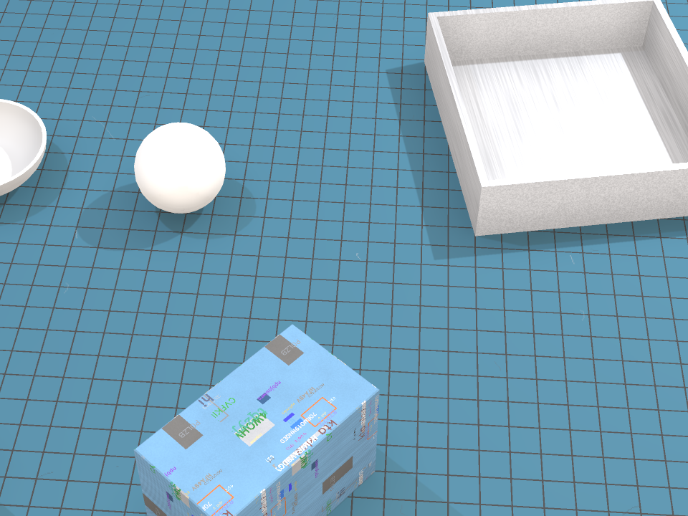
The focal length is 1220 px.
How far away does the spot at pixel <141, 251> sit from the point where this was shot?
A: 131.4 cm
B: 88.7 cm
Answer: B
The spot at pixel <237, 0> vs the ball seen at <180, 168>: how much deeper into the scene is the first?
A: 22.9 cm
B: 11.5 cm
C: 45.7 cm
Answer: A
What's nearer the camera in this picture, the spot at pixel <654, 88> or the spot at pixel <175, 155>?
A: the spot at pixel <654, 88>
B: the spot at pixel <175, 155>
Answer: B
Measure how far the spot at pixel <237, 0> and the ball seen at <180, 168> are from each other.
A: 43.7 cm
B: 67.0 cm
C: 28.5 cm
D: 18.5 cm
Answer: C
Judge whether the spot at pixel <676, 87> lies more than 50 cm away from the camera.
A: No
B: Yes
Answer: B
